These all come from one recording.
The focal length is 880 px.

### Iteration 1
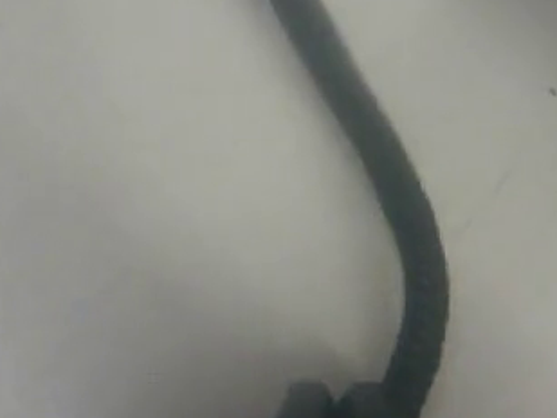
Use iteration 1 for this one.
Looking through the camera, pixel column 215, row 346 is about 14.0 cm away.
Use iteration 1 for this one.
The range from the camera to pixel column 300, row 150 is 14.9 cm.

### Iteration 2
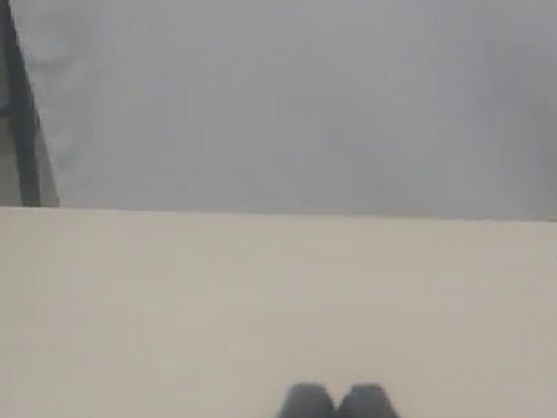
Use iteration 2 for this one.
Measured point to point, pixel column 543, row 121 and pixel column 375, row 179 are 15.1 cm apart.
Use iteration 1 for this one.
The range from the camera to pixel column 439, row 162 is 14.9 cm.
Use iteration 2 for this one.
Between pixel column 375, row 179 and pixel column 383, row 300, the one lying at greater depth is pixel column 375, row 179.
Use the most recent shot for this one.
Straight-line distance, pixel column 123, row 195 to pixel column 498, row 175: 34.6 cm.
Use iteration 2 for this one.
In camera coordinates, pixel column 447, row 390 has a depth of 45.7 cm.
